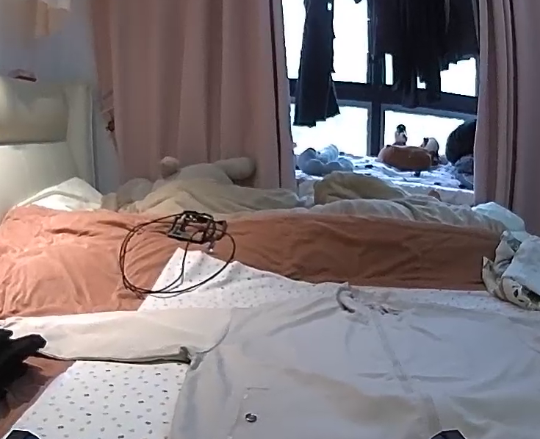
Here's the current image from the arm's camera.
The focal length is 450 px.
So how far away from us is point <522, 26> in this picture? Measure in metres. 1.786
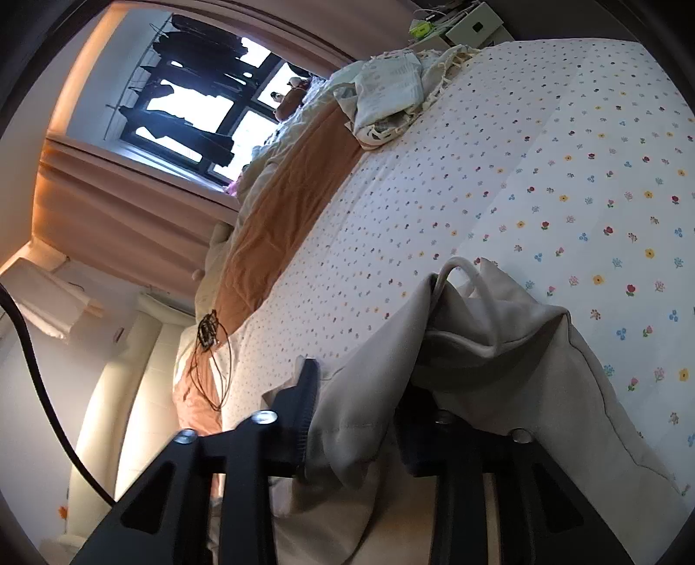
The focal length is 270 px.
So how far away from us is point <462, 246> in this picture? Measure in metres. 0.231
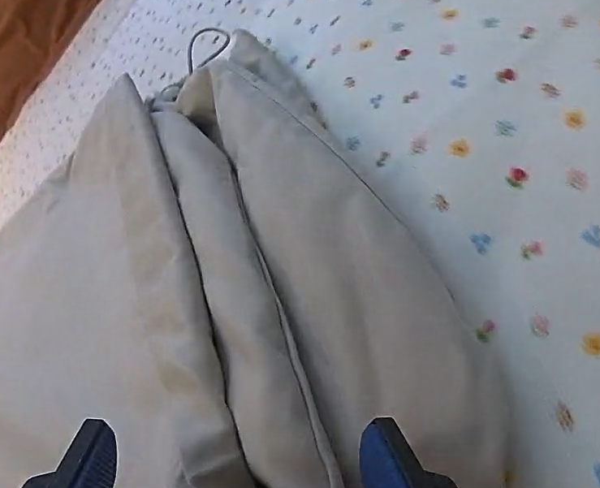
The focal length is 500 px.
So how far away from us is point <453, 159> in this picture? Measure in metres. 0.166
